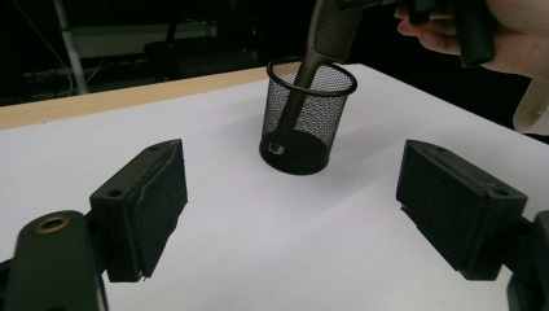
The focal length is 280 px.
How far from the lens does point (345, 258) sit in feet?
0.739

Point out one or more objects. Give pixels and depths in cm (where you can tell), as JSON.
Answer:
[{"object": "black mesh cup", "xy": [304, 117]}, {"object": "long dark brown utensil", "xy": [311, 58], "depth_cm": 24.8}]

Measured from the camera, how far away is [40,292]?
0.155 feet

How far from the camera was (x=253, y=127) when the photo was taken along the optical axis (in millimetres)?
362

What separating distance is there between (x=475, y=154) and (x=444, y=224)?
38.4cm

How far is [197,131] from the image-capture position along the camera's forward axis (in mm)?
338

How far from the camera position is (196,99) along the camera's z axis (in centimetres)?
40.4

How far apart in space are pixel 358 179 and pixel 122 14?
1.660 metres

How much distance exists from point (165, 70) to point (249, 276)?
3.272 ft

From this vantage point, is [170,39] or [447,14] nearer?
[447,14]

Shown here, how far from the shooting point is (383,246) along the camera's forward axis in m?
0.240

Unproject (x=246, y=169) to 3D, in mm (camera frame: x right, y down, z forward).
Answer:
(-28, 15, 296)

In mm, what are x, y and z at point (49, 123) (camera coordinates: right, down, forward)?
(-249, -35, 310)

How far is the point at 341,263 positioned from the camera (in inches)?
8.71

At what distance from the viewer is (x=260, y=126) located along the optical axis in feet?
1.202

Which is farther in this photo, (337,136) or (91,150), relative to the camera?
(337,136)

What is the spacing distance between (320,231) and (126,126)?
0.249 m

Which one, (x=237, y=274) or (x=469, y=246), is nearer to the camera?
(x=469, y=246)
